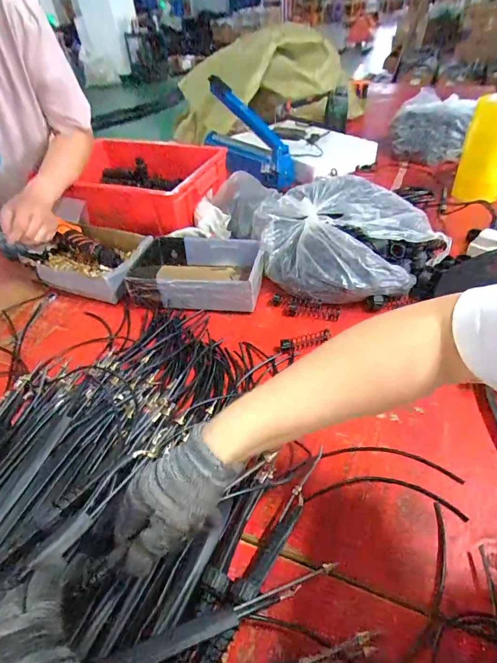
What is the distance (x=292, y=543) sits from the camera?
0.41 metres

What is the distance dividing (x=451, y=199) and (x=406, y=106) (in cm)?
48.3

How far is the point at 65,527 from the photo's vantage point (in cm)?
34.2

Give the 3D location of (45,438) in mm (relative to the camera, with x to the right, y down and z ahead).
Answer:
(-252, 135, 468)

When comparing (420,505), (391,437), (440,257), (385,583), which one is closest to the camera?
(385,583)

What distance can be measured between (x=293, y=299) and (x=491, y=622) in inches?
20.72

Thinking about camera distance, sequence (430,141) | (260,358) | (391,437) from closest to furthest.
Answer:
(391,437) < (260,358) < (430,141)

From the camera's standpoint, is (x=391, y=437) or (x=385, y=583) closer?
(x=385, y=583)

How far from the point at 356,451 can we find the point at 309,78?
4.510 feet

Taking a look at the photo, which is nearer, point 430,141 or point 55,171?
point 55,171

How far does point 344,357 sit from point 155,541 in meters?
0.20

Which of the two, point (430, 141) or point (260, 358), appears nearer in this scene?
point (260, 358)

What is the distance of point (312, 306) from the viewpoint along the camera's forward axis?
698 mm

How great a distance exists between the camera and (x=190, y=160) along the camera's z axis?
42.31 inches

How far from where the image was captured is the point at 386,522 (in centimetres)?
41.9

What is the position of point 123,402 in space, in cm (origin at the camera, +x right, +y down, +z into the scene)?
(-16.8, 9.5, 50.5)

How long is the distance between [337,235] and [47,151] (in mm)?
709

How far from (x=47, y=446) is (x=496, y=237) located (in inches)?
34.33

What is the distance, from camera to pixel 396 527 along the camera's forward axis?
0.41 metres

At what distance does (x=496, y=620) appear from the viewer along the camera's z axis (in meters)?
0.34

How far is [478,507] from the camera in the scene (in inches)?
16.74

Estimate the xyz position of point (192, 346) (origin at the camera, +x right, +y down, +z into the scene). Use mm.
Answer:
(-97, 27, 655)

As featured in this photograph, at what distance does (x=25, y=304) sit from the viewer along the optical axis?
0.78 metres
